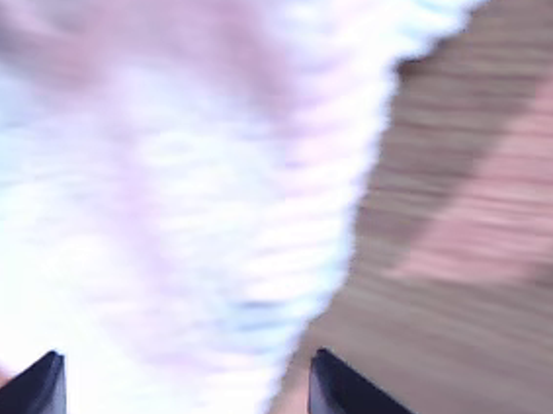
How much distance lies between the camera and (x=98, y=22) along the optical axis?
21.0 cm

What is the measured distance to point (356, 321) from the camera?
164 millimetres

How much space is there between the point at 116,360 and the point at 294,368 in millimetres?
45

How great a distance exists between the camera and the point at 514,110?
0.151 m

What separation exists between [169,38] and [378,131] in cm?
5.8

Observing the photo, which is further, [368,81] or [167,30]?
[167,30]

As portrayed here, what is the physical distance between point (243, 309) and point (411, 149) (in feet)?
0.148

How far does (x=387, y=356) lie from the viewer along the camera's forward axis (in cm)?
16.0

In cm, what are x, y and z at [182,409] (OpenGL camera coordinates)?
(-1.9, -4.2, -18.1)

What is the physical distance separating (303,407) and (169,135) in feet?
0.214

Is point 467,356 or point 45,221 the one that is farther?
point 45,221

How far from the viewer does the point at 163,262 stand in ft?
0.612

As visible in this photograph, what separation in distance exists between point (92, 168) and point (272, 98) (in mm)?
50

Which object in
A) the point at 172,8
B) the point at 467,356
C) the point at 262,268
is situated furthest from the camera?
the point at 172,8

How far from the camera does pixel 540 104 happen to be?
149mm

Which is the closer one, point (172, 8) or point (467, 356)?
point (467, 356)

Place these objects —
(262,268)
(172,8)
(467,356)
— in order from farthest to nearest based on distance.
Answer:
1. (172,8)
2. (262,268)
3. (467,356)

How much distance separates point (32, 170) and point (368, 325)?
9.7cm

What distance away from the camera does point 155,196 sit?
19.0 centimetres

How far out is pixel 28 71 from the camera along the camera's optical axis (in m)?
0.222

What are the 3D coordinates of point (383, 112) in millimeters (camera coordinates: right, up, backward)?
(19, 17, -164)

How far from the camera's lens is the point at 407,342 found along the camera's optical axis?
0.519 ft

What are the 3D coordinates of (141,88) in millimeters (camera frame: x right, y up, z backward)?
(-31, 27, -199)
